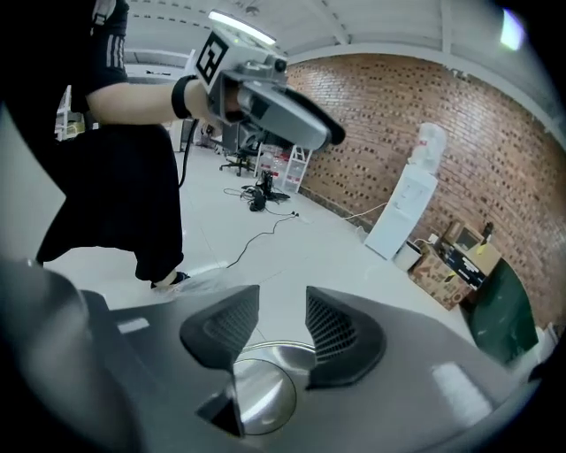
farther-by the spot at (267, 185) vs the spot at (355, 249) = 0.40 m
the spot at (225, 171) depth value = 2.03 m
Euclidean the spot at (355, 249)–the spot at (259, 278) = 0.88 m
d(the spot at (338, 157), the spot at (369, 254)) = 1.29 m
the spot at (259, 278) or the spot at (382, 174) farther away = the spot at (382, 174)
